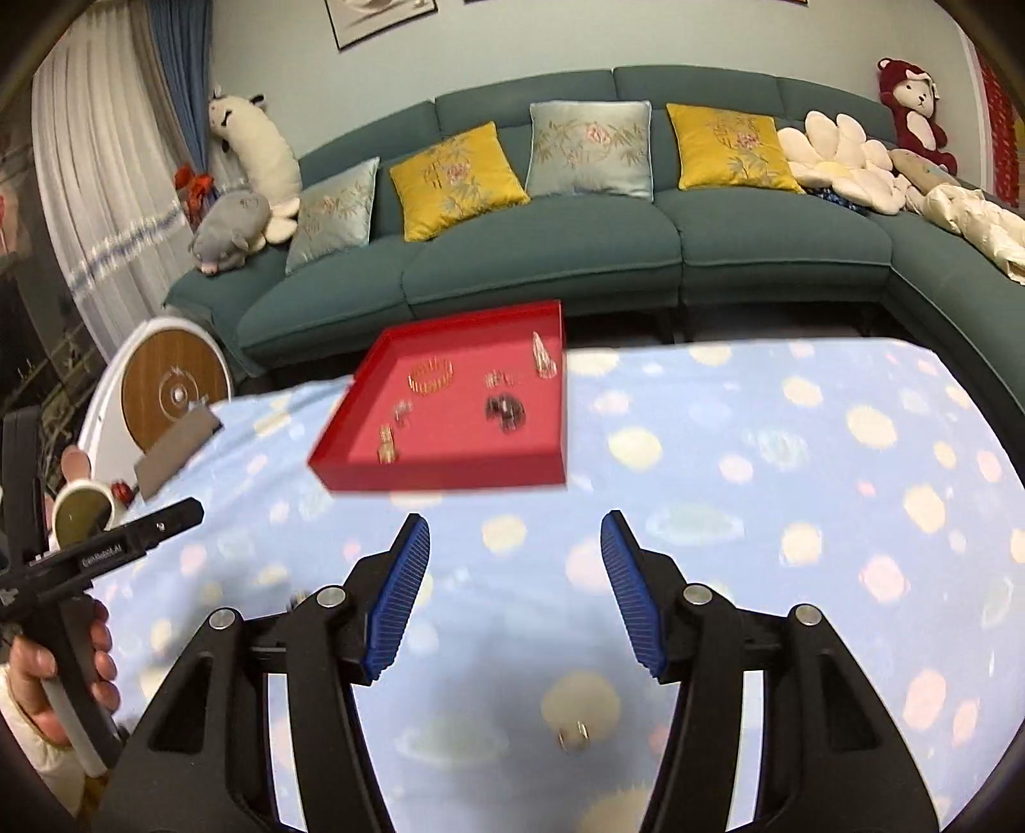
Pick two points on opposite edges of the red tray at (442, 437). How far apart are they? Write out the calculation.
True span ≈ 24.2 cm
Opposite edges: (341, 401), (564, 393)
Span in pixels = √((564 − 341)² + (401 − 393)²) = 223 px
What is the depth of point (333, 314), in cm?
100.4
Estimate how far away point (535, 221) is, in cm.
95.0
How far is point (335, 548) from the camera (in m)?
0.31
